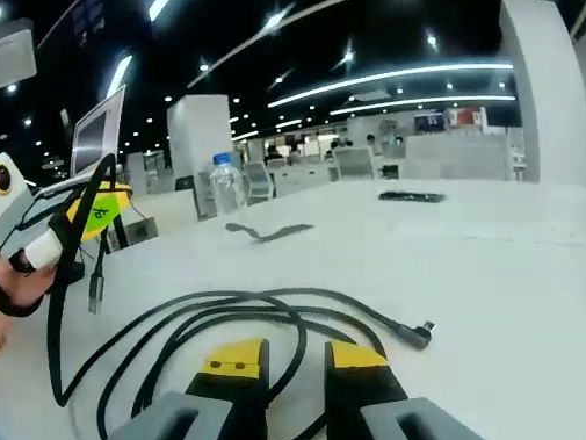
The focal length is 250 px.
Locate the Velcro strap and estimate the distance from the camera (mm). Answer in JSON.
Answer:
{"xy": [265, 235], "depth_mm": 386}

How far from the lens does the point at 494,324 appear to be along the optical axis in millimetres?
108

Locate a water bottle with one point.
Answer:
[224, 184]

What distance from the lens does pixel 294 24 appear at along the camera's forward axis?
8.758 ft

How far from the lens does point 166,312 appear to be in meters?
0.191

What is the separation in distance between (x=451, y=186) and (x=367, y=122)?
500.8 cm

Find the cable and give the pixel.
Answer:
(222,312)

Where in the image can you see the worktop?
(523, 291)

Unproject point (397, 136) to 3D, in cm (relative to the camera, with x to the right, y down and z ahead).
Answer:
(223.2, -181.3, 474.7)

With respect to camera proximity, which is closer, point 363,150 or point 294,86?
point 363,150

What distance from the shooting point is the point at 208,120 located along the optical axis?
14.103ft

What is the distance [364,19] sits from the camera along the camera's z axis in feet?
8.124

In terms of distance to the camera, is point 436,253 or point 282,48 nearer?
point 436,253

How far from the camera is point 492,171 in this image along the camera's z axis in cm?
66.2

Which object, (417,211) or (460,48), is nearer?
(417,211)

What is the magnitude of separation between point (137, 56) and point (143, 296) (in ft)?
12.703

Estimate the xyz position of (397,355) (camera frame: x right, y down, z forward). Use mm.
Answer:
(58, 77, 114)

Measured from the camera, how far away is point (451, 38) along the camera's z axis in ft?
8.186

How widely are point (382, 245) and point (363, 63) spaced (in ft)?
15.845

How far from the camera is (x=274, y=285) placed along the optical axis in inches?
8.84

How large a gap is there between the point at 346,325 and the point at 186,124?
4.741m
